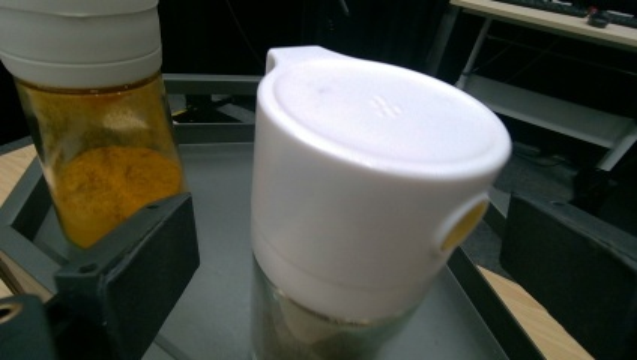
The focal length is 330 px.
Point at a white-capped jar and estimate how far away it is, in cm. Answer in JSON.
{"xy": [368, 203], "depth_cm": 6.6}
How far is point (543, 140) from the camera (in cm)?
184.9
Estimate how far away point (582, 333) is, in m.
0.07
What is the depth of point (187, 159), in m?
0.27
